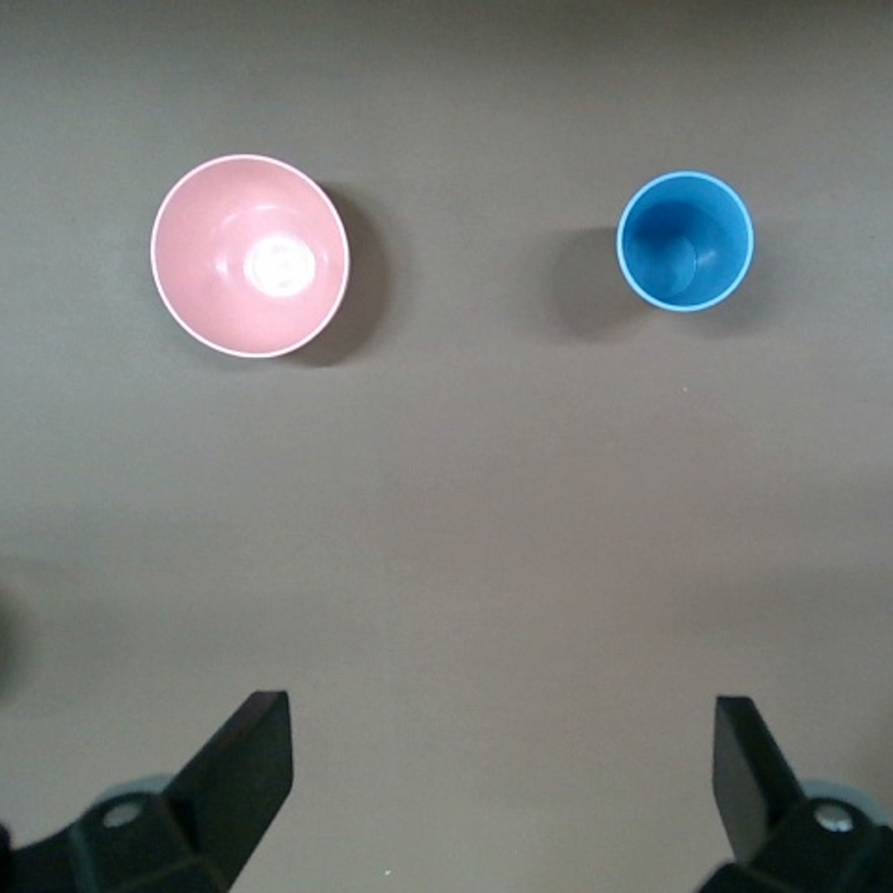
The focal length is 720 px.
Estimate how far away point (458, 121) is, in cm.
52.6
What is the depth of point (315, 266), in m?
0.530
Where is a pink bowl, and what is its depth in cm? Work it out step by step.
Pixel: (248, 237)
Endpoints: (250, 155), (250, 356)
Span in the image = 356 - 155 = 201 px
Real span ~ 13.6 cm
Distance from the camera = focal length * real span / span in the image = 720 * 13.6 / 201 = 48.7 cm
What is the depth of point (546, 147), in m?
0.528
